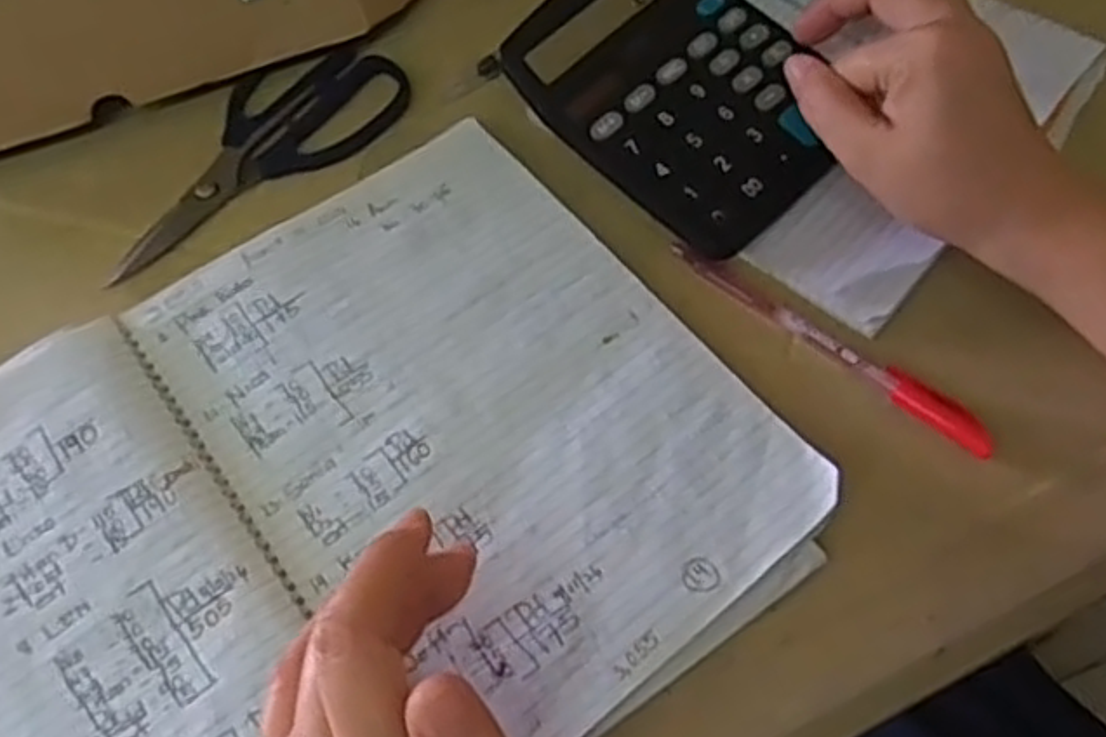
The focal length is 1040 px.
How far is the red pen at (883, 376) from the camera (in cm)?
42.8
